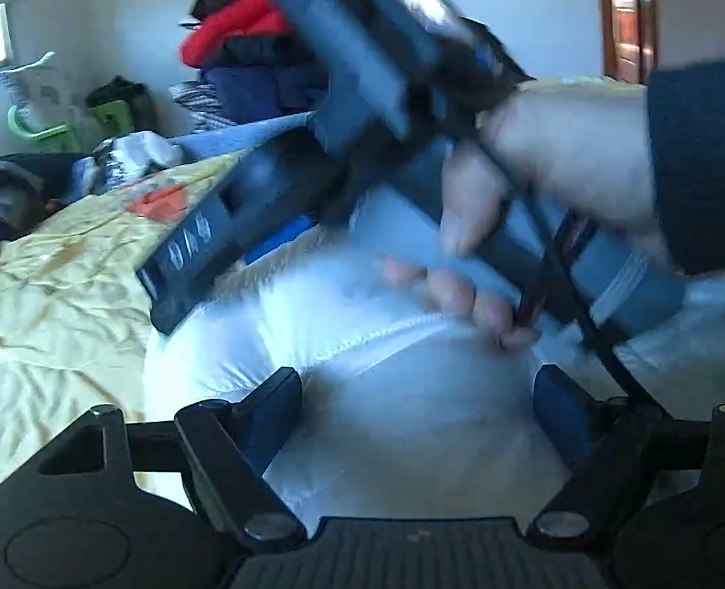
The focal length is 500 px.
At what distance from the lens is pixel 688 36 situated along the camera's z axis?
8.583 ft

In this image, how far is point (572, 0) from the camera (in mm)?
1724

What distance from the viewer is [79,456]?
8.4cm

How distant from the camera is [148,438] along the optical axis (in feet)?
0.31

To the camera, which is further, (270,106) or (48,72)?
(48,72)

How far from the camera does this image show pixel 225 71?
1.46 metres

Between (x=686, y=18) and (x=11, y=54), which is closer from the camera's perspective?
(x=11, y=54)

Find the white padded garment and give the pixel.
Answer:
[397,404]

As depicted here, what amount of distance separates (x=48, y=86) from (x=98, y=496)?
7.411 ft

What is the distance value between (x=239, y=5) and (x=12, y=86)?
3.450ft

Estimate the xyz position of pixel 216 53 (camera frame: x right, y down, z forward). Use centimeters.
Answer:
(-51.6, -80.2, 150.5)

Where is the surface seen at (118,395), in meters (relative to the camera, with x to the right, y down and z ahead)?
(-0.148, 0.062, 0.273)

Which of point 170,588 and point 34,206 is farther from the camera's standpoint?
point 34,206

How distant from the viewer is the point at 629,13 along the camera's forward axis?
2848 millimetres

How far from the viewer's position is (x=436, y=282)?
0.17 m

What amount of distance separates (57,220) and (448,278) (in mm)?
647

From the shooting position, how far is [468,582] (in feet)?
0.17

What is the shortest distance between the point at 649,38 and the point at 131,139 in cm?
365.6

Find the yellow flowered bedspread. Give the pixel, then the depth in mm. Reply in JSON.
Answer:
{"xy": [24, 297], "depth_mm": 401}
